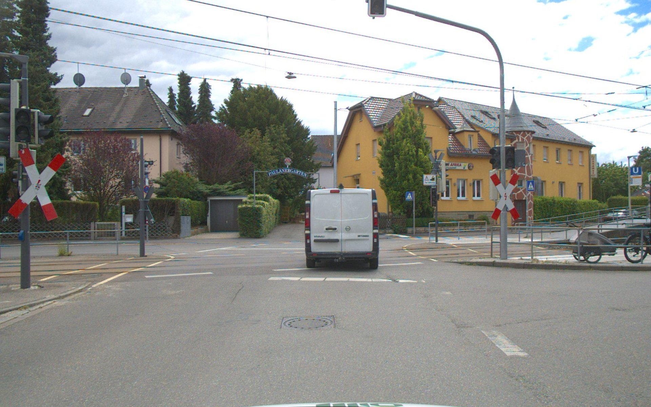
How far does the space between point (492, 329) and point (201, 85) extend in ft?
216

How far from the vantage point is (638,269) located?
1359cm

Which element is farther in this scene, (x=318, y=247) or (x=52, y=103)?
(x=52, y=103)

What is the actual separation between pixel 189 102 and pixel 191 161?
2202 centimetres

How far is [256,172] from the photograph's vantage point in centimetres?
4589

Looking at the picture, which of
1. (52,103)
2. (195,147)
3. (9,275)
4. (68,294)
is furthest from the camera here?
(195,147)

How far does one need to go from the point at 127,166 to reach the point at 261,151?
14.4m

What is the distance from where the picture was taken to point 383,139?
42.8 metres

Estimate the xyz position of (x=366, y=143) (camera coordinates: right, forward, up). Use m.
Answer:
(2.96, 45.39, 4.46)

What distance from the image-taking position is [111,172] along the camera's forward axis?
35629 millimetres

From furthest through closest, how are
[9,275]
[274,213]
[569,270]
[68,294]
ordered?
[274,213]
[569,270]
[9,275]
[68,294]

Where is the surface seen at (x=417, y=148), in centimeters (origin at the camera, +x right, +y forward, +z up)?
(660, 4149, 371)

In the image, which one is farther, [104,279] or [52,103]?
[52,103]

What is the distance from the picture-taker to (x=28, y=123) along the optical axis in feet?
91.8

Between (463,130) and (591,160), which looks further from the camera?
(591,160)

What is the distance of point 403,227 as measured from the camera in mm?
40201

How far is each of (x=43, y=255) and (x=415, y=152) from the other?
25.2 metres

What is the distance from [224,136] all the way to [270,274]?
104 ft

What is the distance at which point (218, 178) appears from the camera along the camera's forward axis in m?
41.8

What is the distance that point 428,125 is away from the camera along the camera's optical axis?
43397mm

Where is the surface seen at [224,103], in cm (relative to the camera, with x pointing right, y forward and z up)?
(-1079, 5575, 939)

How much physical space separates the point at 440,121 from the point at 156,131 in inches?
883

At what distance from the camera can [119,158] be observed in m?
34.9
